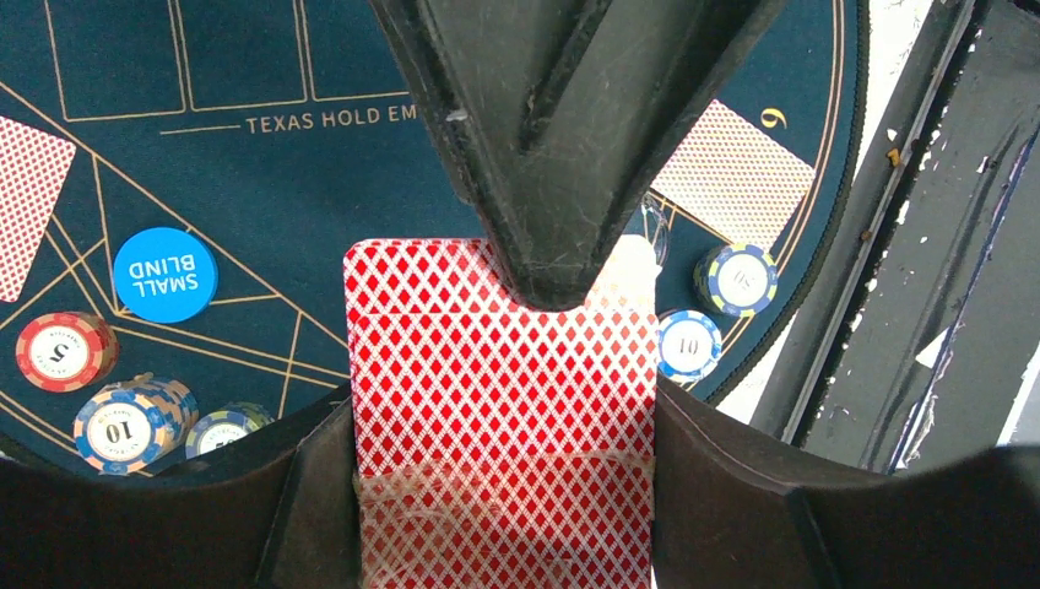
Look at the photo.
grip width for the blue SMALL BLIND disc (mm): 52
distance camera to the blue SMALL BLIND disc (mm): 273
